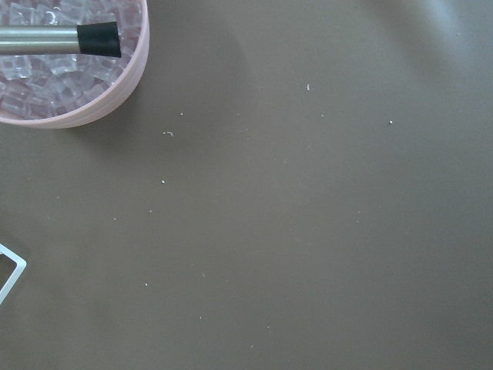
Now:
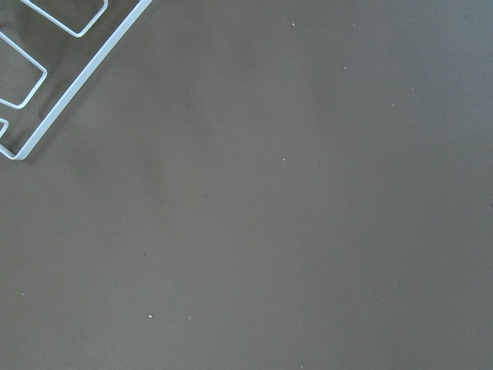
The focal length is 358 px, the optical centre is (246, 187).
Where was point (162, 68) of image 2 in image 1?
[24, 347]
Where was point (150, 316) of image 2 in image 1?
out of view
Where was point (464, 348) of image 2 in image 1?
out of view
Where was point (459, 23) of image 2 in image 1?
[300, 260]
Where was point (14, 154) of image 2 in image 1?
out of view
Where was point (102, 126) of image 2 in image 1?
out of view
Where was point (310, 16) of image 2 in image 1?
[157, 276]
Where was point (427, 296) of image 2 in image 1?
out of view
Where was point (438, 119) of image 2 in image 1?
[294, 358]
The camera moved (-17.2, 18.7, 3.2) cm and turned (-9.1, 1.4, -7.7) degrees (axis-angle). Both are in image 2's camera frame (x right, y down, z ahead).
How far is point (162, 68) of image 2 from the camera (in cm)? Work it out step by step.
Same point in image 1: (24, 347)
Lens distortion: small
With the camera's turn undone = (24, 347) rotated by (9.1, -1.4, 7.7) degrees = (8, 255)
Disparity in y = 255 - 68 = 187 px
Pixels from centre = 255 - 187 = 68 px
Depth = (focal length × move down - pixels from centre × move ahead) / disparity = (358 × 18.7 - 68 × 3.2) / 187 = (6694.6 - 217.6) / 187 = 6477 / 187 = 34.6 cm
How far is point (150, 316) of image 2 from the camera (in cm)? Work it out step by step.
Same point in image 1: out of view, so can't triangulate
Depth ≈ 34.8 cm
